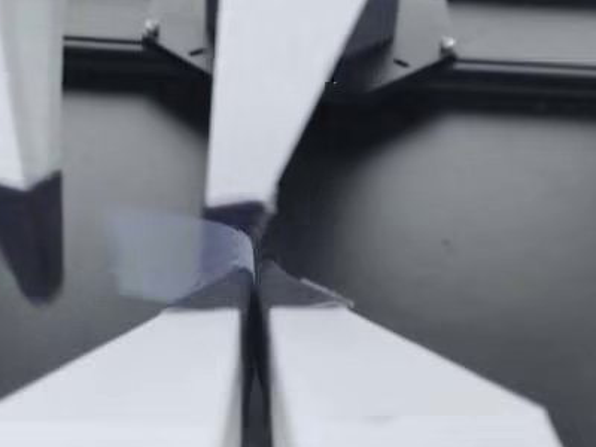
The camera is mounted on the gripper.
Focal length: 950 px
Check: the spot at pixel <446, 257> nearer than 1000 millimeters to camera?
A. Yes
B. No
A
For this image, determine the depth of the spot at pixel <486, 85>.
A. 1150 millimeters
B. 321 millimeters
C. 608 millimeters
C
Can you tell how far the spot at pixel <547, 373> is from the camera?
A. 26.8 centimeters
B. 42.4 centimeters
B
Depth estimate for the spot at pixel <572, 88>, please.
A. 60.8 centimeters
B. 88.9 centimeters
A
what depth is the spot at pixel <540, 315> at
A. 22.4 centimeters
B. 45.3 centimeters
B
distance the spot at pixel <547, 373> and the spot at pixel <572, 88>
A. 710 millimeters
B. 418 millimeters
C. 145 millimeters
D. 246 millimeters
D
